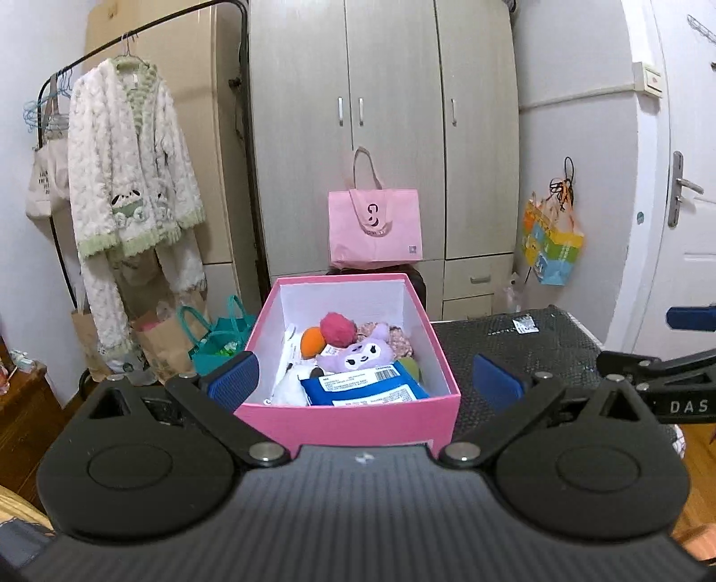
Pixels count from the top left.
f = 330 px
sensor-to-spot at x=197, y=349 distance ... 108.9 cm.
the spot at x=391, y=351 distance to camera ... 42.4 cm.
camera depth of the spot at x=459, y=146 ... 117.3 cm.
the spot at x=428, y=83 z distance from camera ... 106.8 cm.
straight-line distance the spot at x=535, y=223 to the spot at x=391, y=351 ... 86.9 cm.
estimated 3D distance, the spot at x=593, y=294 to the spot at x=197, y=349 ... 135.0 cm.
closer one (the spot at x=593, y=294, the spot at x=535, y=223) ... The spot at x=593, y=294.
the spot at x=320, y=55 / the spot at x=428, y=83 distance ... 40.3 cm.
